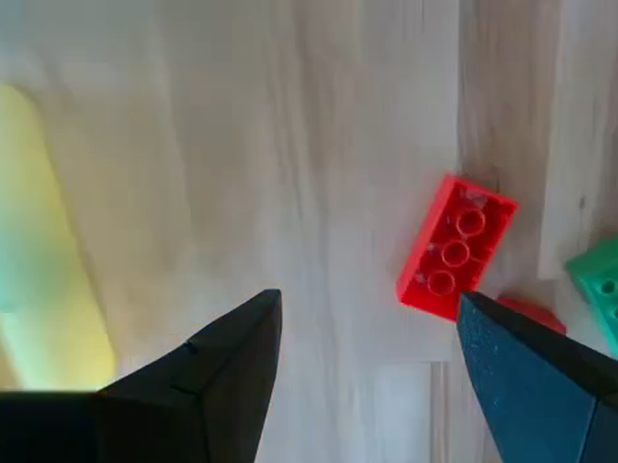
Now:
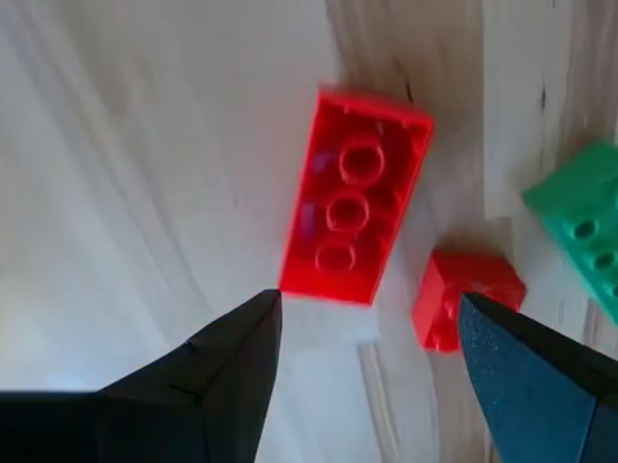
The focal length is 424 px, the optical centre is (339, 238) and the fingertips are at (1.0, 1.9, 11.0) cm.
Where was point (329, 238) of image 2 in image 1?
[440, 269]
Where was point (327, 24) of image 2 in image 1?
[455, 138]
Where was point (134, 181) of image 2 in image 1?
[312, 213]
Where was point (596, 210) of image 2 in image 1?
[616, 274]
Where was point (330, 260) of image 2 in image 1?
[437, 284]
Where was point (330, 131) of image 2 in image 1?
[454, 199]
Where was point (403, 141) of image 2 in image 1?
[496, 214]
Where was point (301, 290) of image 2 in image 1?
[415, 303]
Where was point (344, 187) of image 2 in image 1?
[457, 236]
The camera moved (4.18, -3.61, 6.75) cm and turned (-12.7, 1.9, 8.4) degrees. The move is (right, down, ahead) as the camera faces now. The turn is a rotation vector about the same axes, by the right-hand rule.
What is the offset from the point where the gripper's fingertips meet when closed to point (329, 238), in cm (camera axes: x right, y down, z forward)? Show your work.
Match in image 1: (440, 269)
Lens distortion: small
With the camera's turn undone = (440, 269) rotated by (12.7, -1.9, -8.4) degrees = (423, 161)
Parallax in x = 423 - 329 = 94 px
Pixels from centre = 423 - 339 = 84 px
Depth = (focal length × move right - pixels from centre × move ahead) / parallax = (424 × 4.18 - 84 × 6.75) / 94 = (1772.32 - 567) / 94 = 1205.32 / 94 = 12.8 cm
Right of the camera = (x - centre x) × depth / focal length = (329 - 339) × 12.8 / 424 = -0.3 cm
Down from the camera = (y - centre y) × depth / focal length = (238 - 238) × 12.8 / 424 = 0.0 cm
Offset = (right, down, depth) - fingertips = (-0.3, 0.0, 12.8) - (1.0, 1.9, 11.0) = (-1.3, -1.9, 1.8) cm
Would closing now pinch that exact spot? no
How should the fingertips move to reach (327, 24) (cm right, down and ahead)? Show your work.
Match in image 1: (455, 138)
Lens distortion: small
With the camera's turn undone = (455, 138) rotated by (12.7, -1.9, -8.4) degrees = (425, 16)
Parallax in x = 425 - 327 = 98 px
Pixels from centre = 425 - 339 = 86 px
Depth = (focal length × move right - pixels from centre × move ahead) / parallax = (424 × 4.18 - 86 × 6.75) / 98 = (1772.32 - 580.5) / 98 = 1191.82 / 98 = 12.2 cm
Right of the camera = (x - centre x) × depth / focal length = (327 - 339) × 12.2 / 424 = -0.3 cm
Down from the camera = (y - centre y) × depth / focal length = (24 - 238) × 12.2 / 424 = -6.2 cm
Offset = (right, down, depth) - fingertips = (-0.3, -6.2, 12.2) - (1.0, 1.9, 11.0) = (-1.3, -8.1, 1.2) cm
Would closing now pinch that exact spot? no
